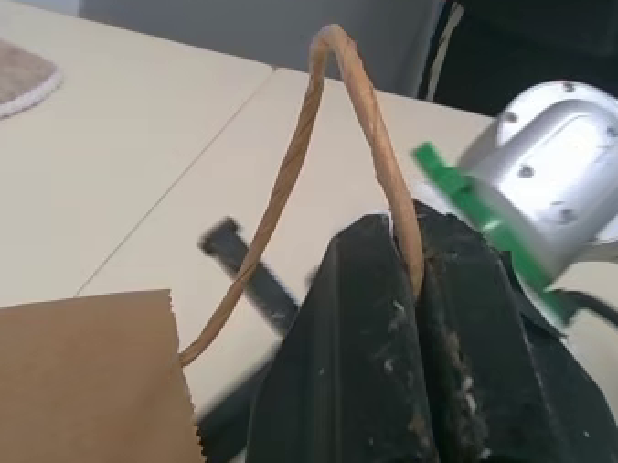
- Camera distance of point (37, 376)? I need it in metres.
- 0.128m
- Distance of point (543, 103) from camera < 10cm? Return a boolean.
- false
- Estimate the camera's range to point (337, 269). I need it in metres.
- 0.074m
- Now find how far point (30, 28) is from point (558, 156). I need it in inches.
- 25.1in
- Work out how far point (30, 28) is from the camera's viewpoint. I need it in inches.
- 28.7in
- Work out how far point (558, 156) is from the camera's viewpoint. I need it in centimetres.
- 23.7cm
